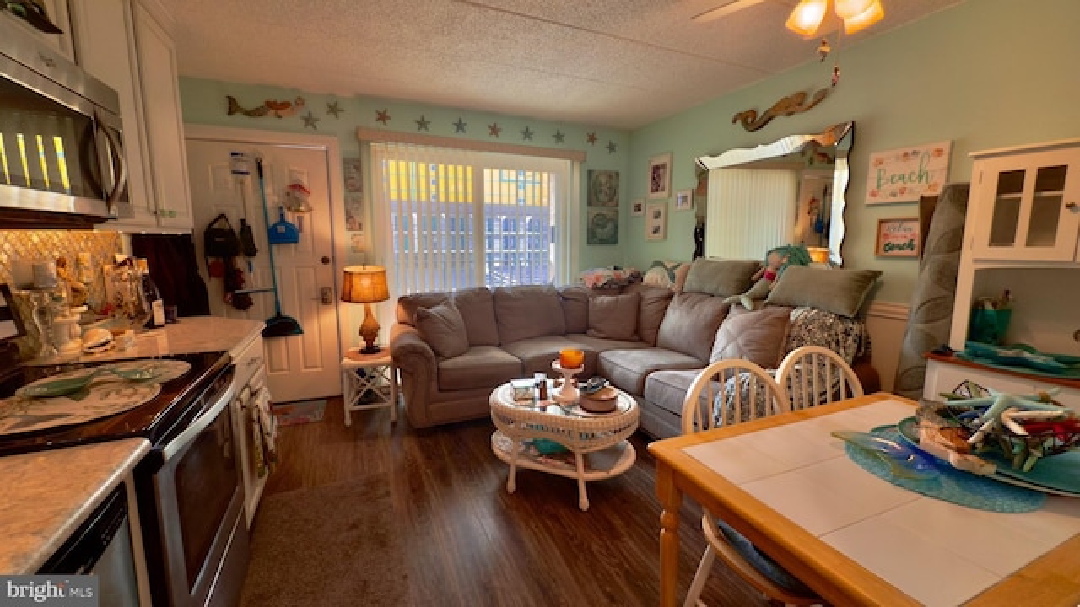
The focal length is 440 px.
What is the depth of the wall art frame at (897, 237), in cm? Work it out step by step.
Edge pixels: (875, 239), (919, 239)
Physical span ~ 24.4 cm
Span in the image = 919 - 875 = 44 px
Depth = focal length * physical span / span in the image = 440 * 24.4 / 44 = 244.0 cm
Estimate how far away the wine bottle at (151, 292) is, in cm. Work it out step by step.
Edge pixels: (145, 258), (154, 327)
Physical span ~ 32.6 cm
Span in the image = sqrt((154 - 145)**2 + (327 - 258)**2) = 70 px
Depth = focal length * physical span / span in the image = 440 * 32.6 / 70 = 204.9 cm
